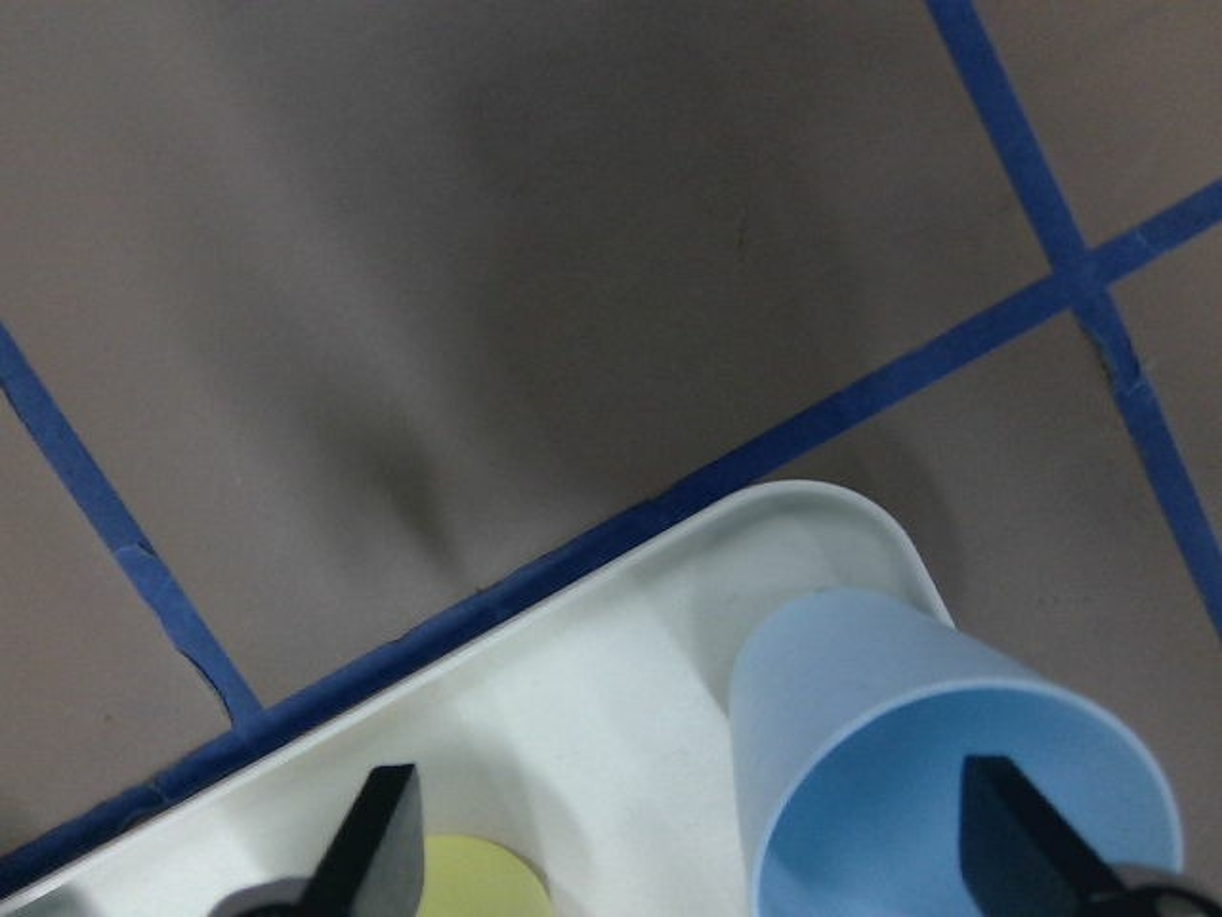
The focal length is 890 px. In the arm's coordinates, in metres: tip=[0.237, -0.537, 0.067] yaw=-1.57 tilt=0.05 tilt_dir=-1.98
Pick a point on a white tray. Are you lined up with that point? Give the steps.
White tray: at (631, 652)
Where the gripper would land: (652, 644)
Error right in the picture ≈ -0.006 m
Error up in the picture ≈ -0.002 m
Picture right, in the arm's axes = (cos(yaw), sin(yaw)) = (cos(-1.57), sin(-1.57)) = (0.001, -1.000)
Picture up, in the arm's axes = (-sin(yaw), cos(yaw)) = (1.000, 0.001)
Move = error right * picture right + error up * picture up = -0.006 * (0.001, -1.000) + (-0.002) * (1.000, 0.001) = (-0.002, 0.006) m
New position = tip + move = (0.237, -0.537) + (-0.002, 0.006) = (0.235, -0.531) m
Length of the move = sqrt((-0.002)^2 + 0.006^2) = 0.006 m
Lined up (within 0.02 m)? 0.006 < 0.02, so yes
